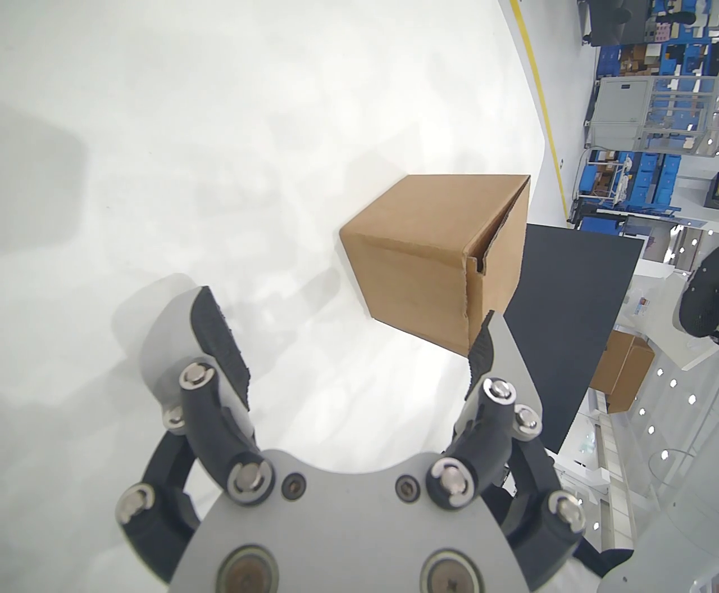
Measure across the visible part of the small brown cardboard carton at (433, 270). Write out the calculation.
Real size ≈ 10.2 cm
Opposite edges: (432, 342), (435, 175)
Size in the image = √((435 − 432)² + (342 − 175)²) = 167 px
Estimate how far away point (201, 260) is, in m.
0.111
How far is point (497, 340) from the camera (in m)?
0.099
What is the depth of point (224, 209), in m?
0.112
